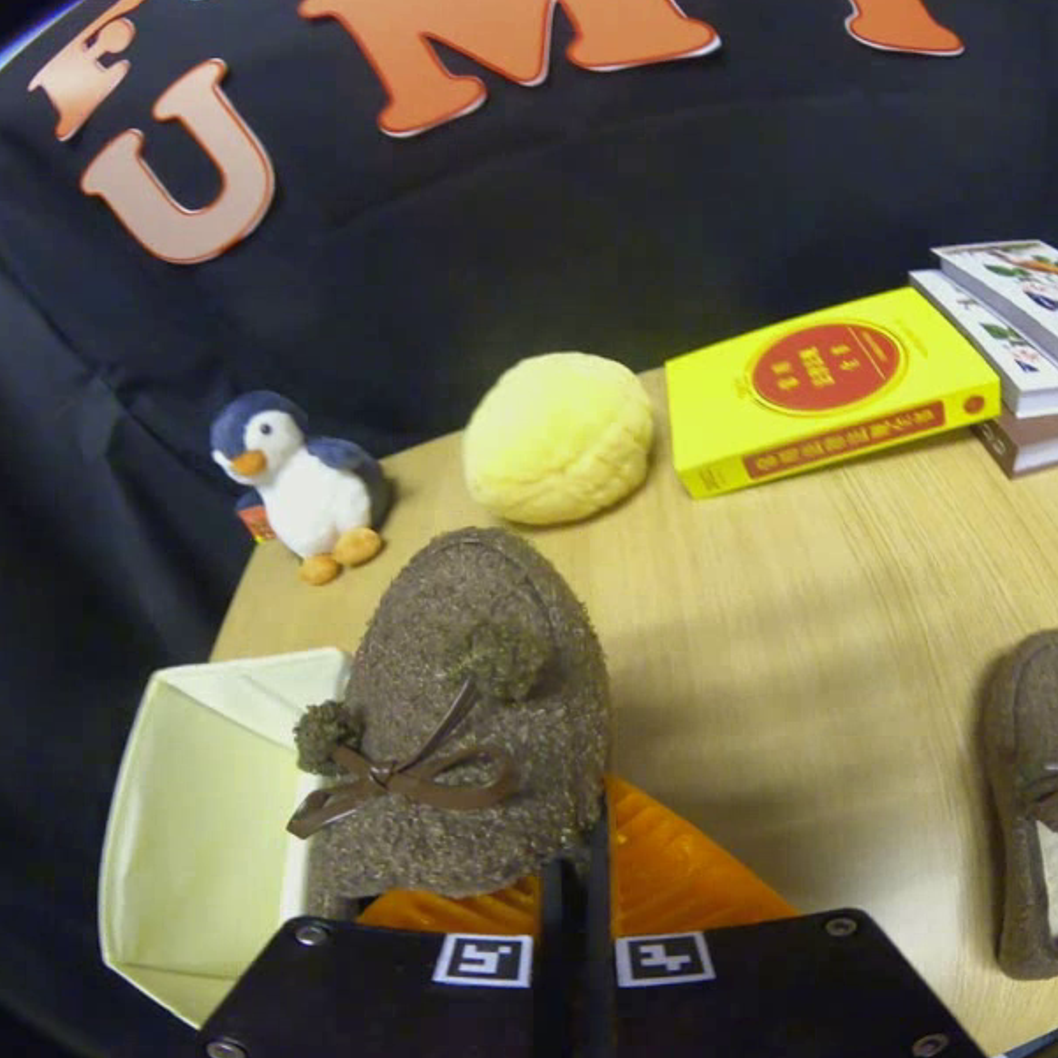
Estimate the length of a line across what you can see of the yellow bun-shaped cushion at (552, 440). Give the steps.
True span ≈ 16.4 cm
Opposite edges: (459, 449), (657, 430)
Apparent span = √((657 - 459)² + (449 - 430)²) = 199 px
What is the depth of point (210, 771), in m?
0.313
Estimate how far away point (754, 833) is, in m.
0.282
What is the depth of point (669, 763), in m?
0.333
